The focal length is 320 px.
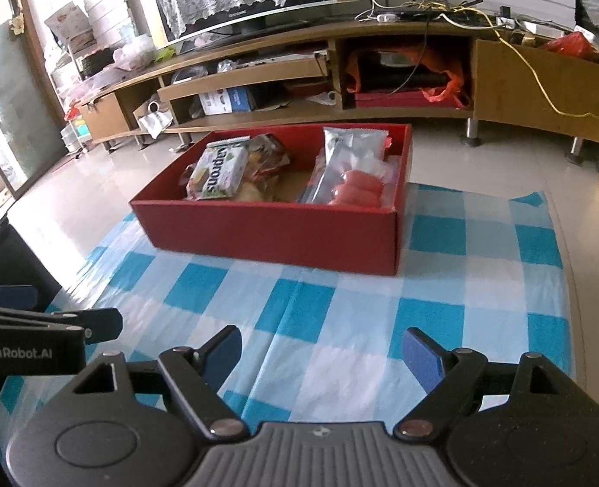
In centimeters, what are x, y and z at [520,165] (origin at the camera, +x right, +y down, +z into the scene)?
(64.6, -24.1, 77.1)

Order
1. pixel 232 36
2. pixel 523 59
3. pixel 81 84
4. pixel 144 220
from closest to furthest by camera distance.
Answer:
pixel 144 220 < pixel 523 59 < pixel 232 36 < pixel 81 84

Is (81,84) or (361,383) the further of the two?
(81,84)

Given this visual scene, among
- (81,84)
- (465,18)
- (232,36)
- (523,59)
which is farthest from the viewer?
(81,84)

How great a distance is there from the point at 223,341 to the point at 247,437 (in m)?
0.062

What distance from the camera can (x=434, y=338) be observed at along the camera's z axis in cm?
21.9

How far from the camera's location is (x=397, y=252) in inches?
9.78

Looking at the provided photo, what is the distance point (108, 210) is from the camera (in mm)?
1137

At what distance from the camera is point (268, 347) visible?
0.802ft

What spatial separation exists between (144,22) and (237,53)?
925mm

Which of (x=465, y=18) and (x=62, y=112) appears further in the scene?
(x=62, y=112)

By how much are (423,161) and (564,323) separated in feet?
2.458

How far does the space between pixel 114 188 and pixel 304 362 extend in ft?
4.519

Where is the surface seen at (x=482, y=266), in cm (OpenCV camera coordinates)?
(16.2, 1.9, 25.3)

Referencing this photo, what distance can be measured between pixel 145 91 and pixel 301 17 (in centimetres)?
85.0

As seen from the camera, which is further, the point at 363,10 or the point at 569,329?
the point at 363,10

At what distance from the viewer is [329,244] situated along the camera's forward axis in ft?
0.868

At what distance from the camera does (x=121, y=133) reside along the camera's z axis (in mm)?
1436

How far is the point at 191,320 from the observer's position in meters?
0.278

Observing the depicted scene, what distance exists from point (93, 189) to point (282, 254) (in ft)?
4.932

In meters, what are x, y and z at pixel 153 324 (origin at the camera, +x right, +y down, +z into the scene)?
(-0.142, 0.076, 0.284)

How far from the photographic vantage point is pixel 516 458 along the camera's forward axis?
3.7 cm

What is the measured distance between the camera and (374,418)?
18.8 cm
